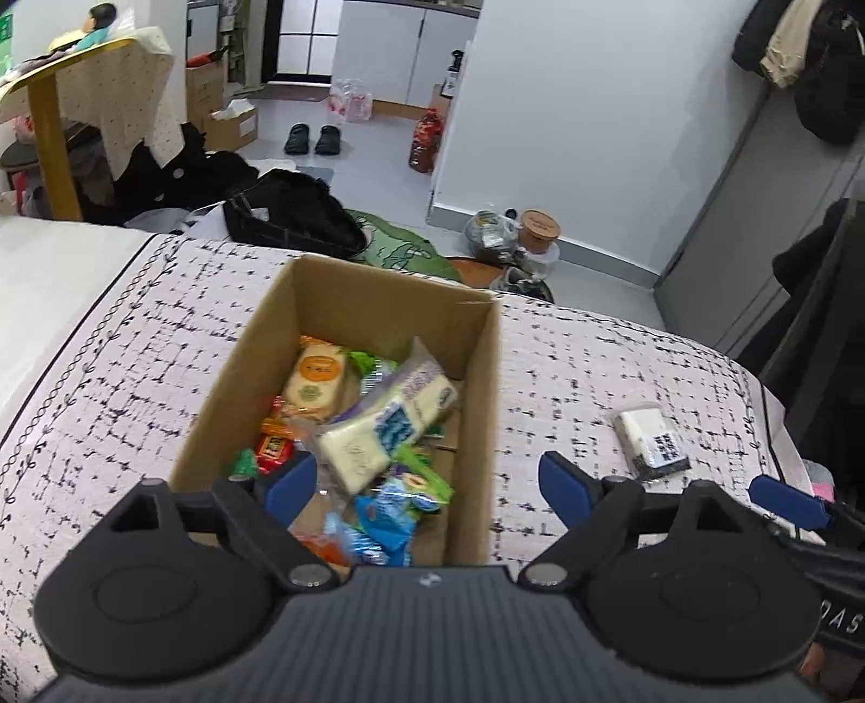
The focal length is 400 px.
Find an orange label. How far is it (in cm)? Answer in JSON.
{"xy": [317, 369], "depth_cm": 29.1}
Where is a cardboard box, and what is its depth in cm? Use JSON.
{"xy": [205, 81], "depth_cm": 121.2}
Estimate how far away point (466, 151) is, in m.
1.16
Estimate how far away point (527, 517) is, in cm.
27.9
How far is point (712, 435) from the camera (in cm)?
35.1
